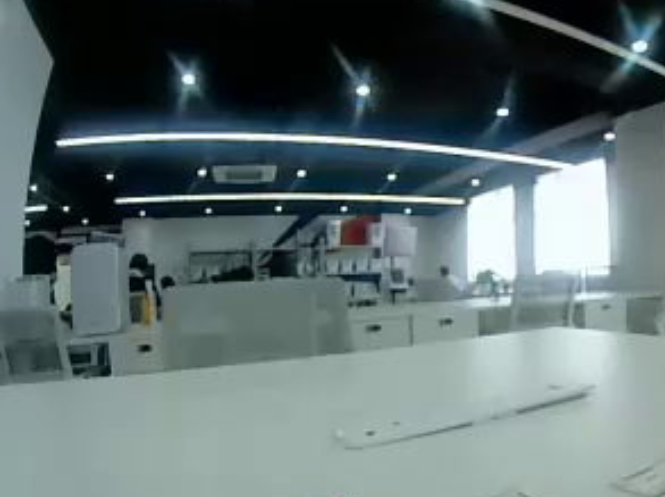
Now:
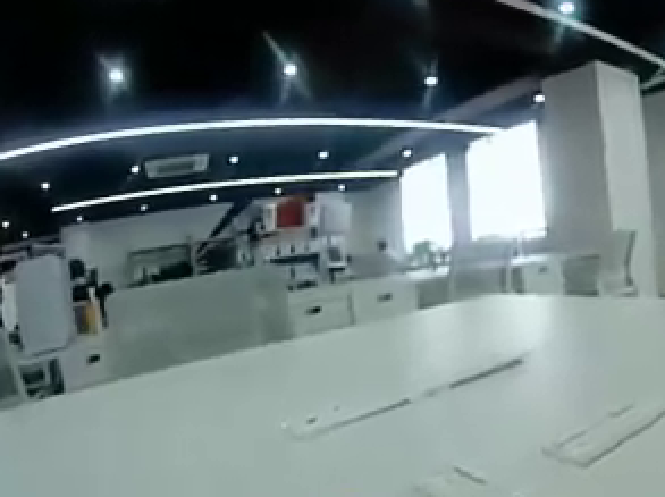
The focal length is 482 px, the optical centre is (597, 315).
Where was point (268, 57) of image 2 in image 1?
[340, 76]
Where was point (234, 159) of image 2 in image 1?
[302, 173]
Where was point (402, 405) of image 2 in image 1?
[464, 426]
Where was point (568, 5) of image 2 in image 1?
[641, 44]
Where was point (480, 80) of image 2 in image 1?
[550, 115]
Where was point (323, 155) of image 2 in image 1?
[391, 177]
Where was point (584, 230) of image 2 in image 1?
[648, 270]
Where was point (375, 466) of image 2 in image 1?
[434, 483]
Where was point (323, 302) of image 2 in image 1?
[383, 321]
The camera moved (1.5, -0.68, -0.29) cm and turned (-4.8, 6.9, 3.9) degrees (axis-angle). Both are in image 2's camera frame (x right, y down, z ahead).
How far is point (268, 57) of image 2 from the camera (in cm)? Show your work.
Same point in image 1: (340, 76)
Lens distortion: too large to triangulate
Depth ≈ 290.6 cm
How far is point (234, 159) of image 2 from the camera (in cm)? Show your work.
Same point in image 1: (302, 173)
Lens distortion: too large to triangulate
Depth ≈ 462.5 cm
